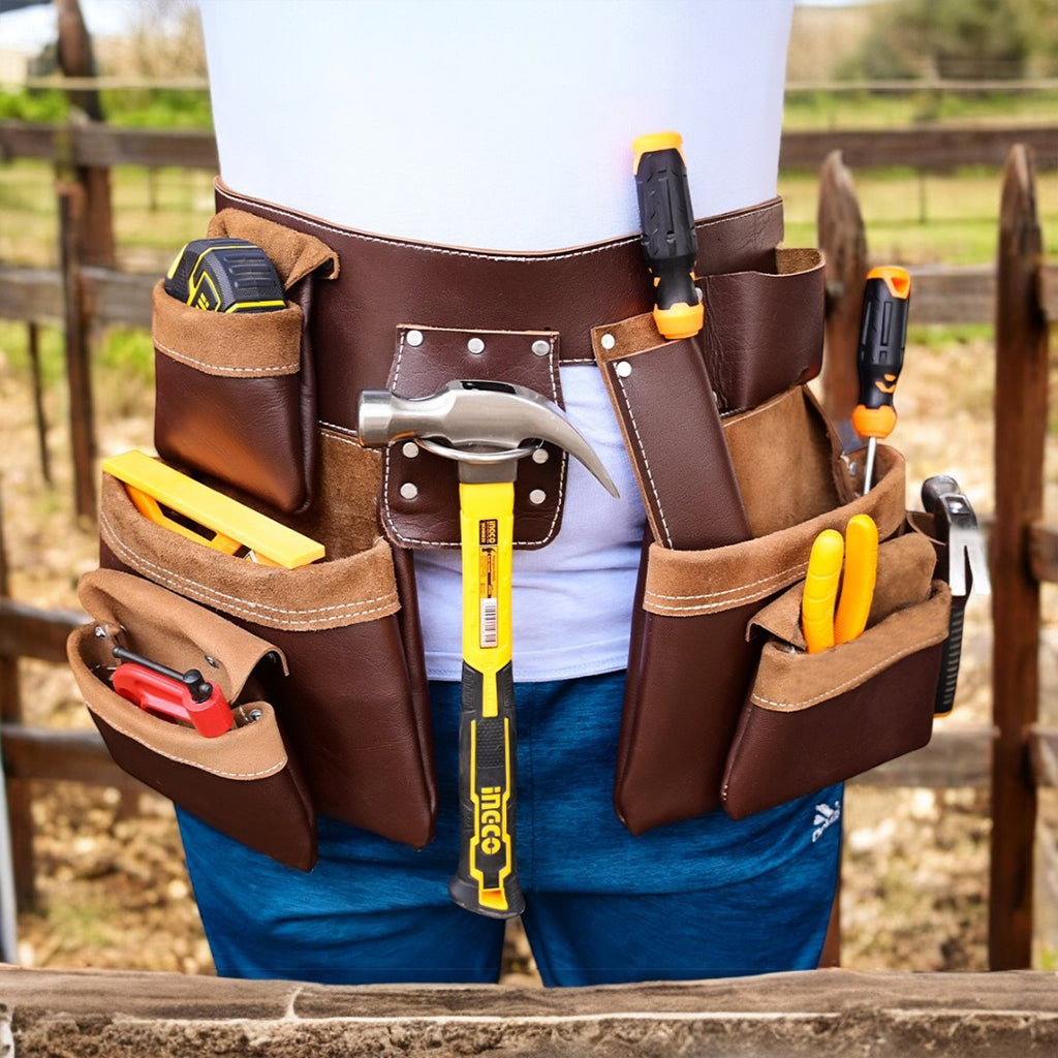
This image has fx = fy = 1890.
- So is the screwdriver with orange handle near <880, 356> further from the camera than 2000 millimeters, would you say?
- no
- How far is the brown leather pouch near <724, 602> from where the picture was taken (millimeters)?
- Somewhere near 1155 millimeters.
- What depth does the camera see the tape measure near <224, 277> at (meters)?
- Estimated at 1.129 meters.
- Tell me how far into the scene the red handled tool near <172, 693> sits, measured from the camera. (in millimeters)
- The red handled tool near <172, 693> sits about 1155 millimeters away.
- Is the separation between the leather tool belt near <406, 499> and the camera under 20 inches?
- no
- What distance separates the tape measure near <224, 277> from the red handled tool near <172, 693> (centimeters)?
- Straight line: 25.5 centimeters.
